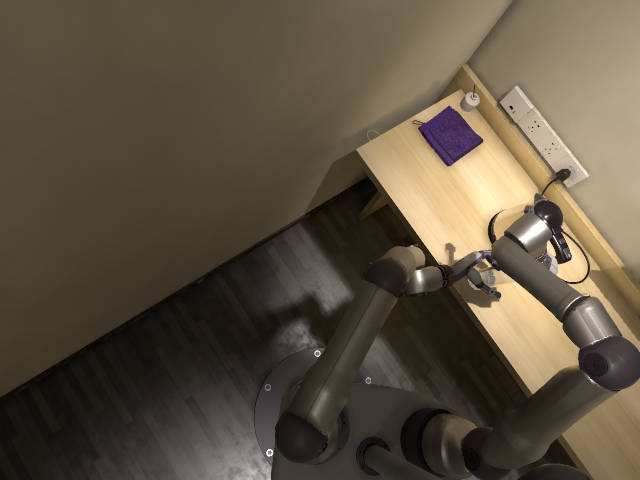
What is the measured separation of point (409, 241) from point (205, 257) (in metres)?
0.994

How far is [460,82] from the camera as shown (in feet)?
5.152

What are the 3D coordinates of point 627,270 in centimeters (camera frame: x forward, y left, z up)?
(142.3, -94.8, -9.4)

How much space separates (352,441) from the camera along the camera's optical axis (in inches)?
45.31

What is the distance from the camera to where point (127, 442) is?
1780 mm

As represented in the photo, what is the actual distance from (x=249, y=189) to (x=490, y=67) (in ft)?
2.796

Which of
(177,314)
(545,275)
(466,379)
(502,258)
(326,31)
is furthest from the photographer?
(466,379)

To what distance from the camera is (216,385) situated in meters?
1.891

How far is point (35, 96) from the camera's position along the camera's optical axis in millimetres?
557

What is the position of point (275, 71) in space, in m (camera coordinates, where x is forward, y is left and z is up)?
(0.844, 0.081, 0.308)

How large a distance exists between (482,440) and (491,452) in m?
0.041

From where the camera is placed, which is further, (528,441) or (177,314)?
(177,314)

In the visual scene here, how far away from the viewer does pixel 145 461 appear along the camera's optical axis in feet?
5.819

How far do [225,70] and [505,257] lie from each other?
2.143ft

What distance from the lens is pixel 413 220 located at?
1.417m

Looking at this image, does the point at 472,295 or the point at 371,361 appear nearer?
the point at 472,295

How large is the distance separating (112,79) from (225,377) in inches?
59.70

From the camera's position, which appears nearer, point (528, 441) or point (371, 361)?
point (528, 441)

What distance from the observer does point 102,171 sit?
31.06 inches

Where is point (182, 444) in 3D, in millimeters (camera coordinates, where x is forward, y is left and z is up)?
(1811, 540, -803)

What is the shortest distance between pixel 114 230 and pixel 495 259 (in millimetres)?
832

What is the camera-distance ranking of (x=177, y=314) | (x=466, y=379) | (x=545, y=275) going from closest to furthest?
(x=545, y=275) → (x=177, y=314) → (x=466, y=379)

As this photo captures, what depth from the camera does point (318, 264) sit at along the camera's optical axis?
2106 millimetres
